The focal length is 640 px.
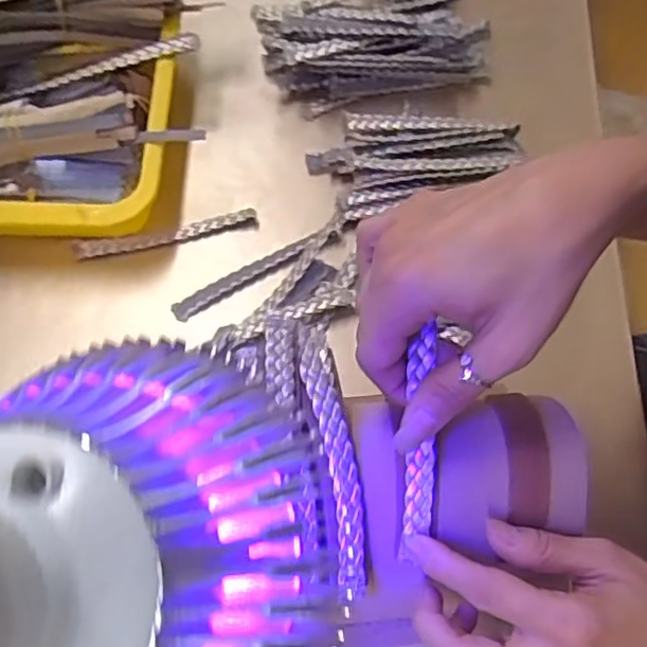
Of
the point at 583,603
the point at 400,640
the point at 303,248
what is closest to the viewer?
the point at 583,603

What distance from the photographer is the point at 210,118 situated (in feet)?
1.837

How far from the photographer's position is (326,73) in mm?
560

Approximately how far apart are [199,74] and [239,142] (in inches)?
3.12

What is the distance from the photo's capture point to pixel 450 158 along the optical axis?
517 mm

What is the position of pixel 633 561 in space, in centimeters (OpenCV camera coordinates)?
(13.9, 10.6, 26.9)

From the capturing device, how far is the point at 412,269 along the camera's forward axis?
25.1 cm

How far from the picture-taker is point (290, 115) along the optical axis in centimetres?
56.4

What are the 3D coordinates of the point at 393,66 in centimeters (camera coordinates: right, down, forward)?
(5.6, -19.5, 56.0)

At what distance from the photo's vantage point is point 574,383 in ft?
1.454

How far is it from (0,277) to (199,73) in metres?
0.236

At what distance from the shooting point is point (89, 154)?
0.502 meters

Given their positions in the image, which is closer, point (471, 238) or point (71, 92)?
point (471, 238)

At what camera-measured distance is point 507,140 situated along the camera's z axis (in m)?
0.534

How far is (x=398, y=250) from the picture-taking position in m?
0.261

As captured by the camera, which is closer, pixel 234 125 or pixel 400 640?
pixel 400 640

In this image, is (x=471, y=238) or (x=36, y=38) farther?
(x=36, y=38)

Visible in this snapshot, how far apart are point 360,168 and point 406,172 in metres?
0.034

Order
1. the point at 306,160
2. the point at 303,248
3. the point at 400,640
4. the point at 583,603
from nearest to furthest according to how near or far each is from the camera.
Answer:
the point at 583,603 → the point at 400,640 → the point at 303,248 → the point at 306,160

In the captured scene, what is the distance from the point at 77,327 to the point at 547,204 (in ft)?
1.125

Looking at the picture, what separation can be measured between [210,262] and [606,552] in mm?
346

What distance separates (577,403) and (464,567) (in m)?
0.216

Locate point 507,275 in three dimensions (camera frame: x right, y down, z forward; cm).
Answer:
(6.8, -1.6, 24.5)
